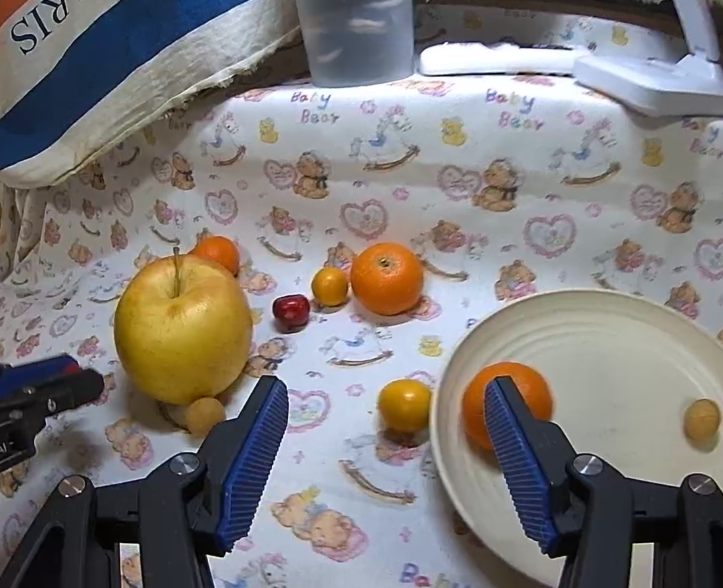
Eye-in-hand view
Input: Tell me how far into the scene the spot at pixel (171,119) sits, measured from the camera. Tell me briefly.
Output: The distance from the camera to the spot at pixel (171,119) is 11.8 in.
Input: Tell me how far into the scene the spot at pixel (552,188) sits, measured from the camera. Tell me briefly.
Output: The distance from the camera to the spot at pixel (552,188) is 9.4 in.
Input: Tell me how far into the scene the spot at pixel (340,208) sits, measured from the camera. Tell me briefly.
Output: The distance from the camera to the spot at pixel (340,208) is 11.7 in.
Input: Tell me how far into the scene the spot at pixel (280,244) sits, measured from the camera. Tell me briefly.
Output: The distance from the camera to the spot at pixel (280,244) is 13.2 in.
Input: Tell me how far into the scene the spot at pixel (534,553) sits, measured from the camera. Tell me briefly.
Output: The distance from the camera to the spot at pixel (534,553) is 5.4 in.
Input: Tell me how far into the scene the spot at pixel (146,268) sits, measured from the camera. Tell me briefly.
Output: The distance from the camera to the spot at pixel (146,268) is 9.0 in.
